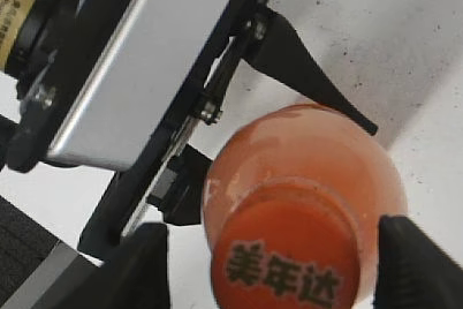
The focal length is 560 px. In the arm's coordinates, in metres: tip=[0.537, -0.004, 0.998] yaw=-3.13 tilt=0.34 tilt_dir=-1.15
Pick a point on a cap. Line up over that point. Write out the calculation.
Cap: at (285, 276)
Spot straight below the gripper: (273, 263)
Gap right in the picture ≈ 0.004 m
Gap up in the picture ≈ 0.003 m
Picture right, in the arm's axes = (cos(yaw), sin(yaw)) = (cos(-3.13), sin(-3.13)) = (-1.000, -0.012)
Picture up, in the arm's axes = (-sin(yaw), cos(yaw)) = (0.012, -1.000)
Move = gap right × picture right + gap up × picture up = 0.004 × (-1.000, -0.012) + 0.003 × (0.012, -1.000) = (-0.004, -0.003) m
Goal = tip + move = (0.537, -0.004) + (-0.004, -0.003) = (0.533, -0.007) m
Distance to move = √((-0.004)² + (-0.003)²) = 0.005 m
Already lined up (within 0.02 m)? 0.005 < 0.02, so yes
